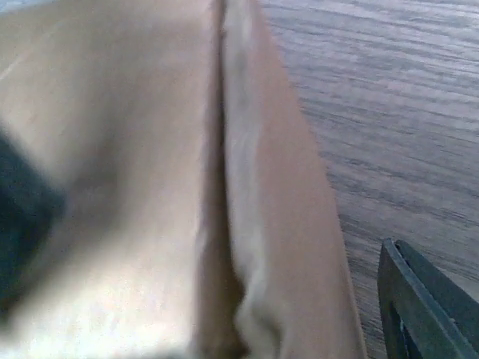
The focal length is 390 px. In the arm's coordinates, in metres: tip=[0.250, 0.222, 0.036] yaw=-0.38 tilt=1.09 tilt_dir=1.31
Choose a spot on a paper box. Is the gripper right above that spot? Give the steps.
Paper box: pixel (141, 89)
Spot straight below the gripper: (320, 291)
Error right in the image ~ -0.006 m
Error up in the image ~ 0.003 m
Image right, in the arm's axes = (cos(yaw), sin(yaw)) = (cos(-0.38), sin(-0.38)) = (0.929, -0.371)
Image up, in the arm's axes = (-sin(yaw), cos(yaw)) = (0.371, 0.929)
Move = error right * image right + error up * image up = -0.006 * (0.929, -0.371) + 0.003 * (0.371, 0.929) = (-0.004, 0.005) m
Target = tip + move = (0.250, 0.222) + (-0.004, 0.005) = (0.246, 0.227) m
Distance to move = sqrt((-0.004)**2 + 0.005**2) = 0.006 m
Lined up (within 0.02 m)? 0.006 < 0.02, so yes
